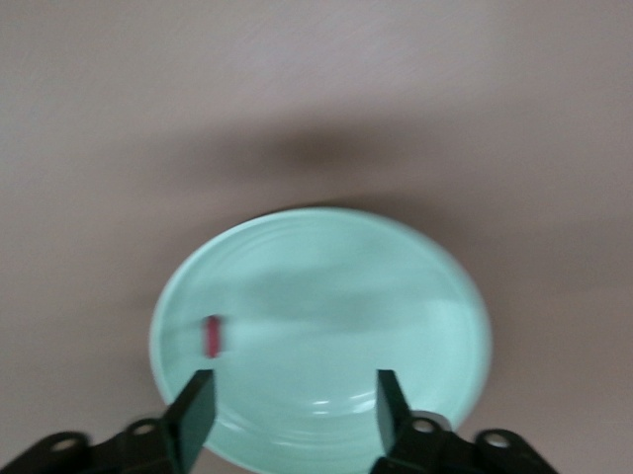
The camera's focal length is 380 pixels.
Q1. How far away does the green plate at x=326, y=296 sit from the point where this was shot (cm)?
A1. 23.5 centimetres

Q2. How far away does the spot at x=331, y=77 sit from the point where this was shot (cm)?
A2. 19.6 centimetres

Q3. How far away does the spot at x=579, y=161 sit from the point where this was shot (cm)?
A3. 21.0 centimetres

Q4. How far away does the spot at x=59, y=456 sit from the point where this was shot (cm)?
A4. 9.7 centimetres

